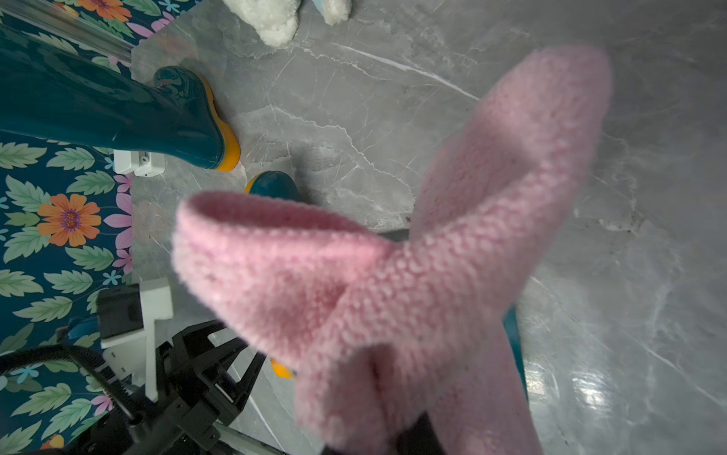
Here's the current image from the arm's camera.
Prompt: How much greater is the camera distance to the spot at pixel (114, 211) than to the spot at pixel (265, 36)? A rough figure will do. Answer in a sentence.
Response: Along the viewing axis, the spot at pixel (114, 211) lies beyond the spot at pixel (265, 36) by 24 centimeters.

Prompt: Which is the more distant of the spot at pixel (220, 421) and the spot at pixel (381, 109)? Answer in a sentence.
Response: Of the spot at pixel (220, 421) and the spot at pixel (381, 109), the camera is farther from the spot at pixel (381, 109).

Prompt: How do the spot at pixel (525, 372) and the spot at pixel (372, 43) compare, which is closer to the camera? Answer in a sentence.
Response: In the comparison between the spot at pixel (525, 372) and the spot at pixel (372, 43), the closer to the camera is the spot at pixel (525, 372).

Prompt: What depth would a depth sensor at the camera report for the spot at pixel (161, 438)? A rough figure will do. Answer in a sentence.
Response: The distance from the camera to the spot at pixel (161, 438) comes out to 22 centimeters.

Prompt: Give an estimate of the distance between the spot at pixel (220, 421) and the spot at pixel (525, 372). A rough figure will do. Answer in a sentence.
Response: The segment joining the spot at pixel (220, 421) and the spot at pixel (525, 372) has a length of 29 centimeters.

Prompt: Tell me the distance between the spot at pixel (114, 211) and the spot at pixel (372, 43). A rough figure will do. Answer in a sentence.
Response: The distance separating the spot at pixel (114, 211) and the spot at pixel (372, 43) is roughly 71 centimeters.

